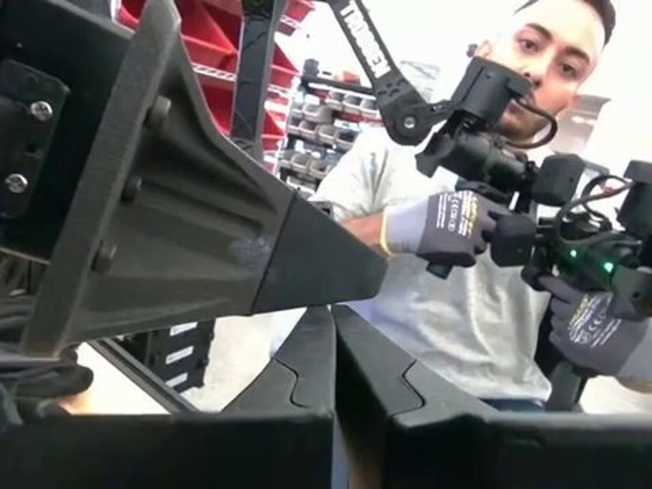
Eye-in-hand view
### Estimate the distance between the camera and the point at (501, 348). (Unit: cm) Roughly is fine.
75

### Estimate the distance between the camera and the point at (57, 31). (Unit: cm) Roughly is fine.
8

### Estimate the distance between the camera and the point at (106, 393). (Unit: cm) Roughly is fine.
32

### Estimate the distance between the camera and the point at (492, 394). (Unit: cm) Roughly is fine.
73

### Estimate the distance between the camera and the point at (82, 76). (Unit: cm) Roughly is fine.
8

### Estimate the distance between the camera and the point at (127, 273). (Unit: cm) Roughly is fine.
8

